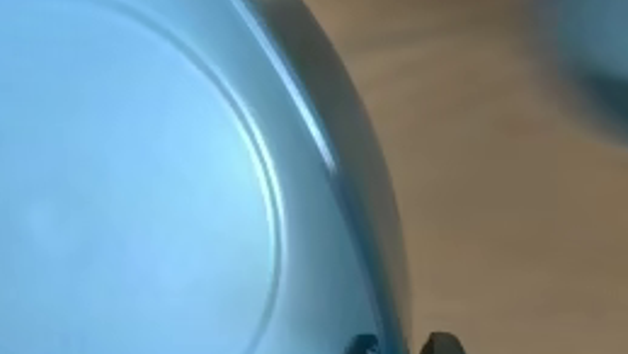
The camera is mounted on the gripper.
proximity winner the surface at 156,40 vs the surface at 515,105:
the surface at 156,40
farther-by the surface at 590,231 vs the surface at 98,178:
263 mm
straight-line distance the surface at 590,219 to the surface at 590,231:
6 mm
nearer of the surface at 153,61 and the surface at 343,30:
the surface at 153,61
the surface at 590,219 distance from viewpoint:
406 mm
